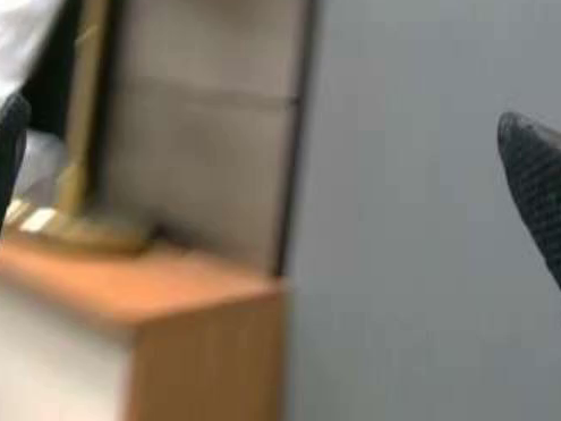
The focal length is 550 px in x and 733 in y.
1. Less than 100 centimeters from the camera: is that where the spot at pixel [419, 166] is?
yep
2. Less than 50 centimeters from the camera: is that where the spot at pixel [162, 136] is?
nope
3. Less than 30 centimeters from the camera: is that where the spot at pixel [245, 221] is?
nope
